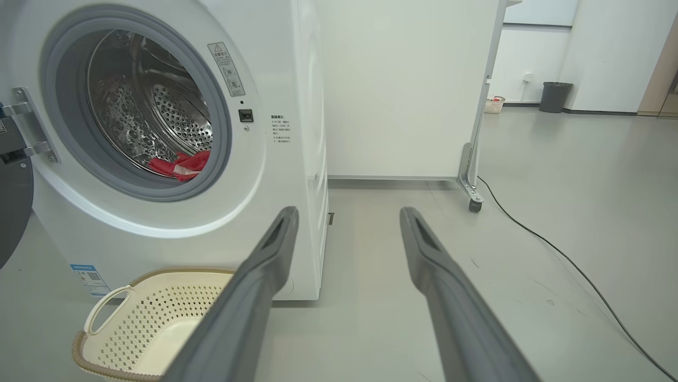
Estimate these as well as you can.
### Which object has the greater depth, the point at (392, 25) or the point at (401, 146)?
the point at (401, 146)

### Please report the distance between the lens and the point at (85, 35).
14.7 inches

### What's the z-distance of the point at (587, 59) from the camera?
90.9 inches

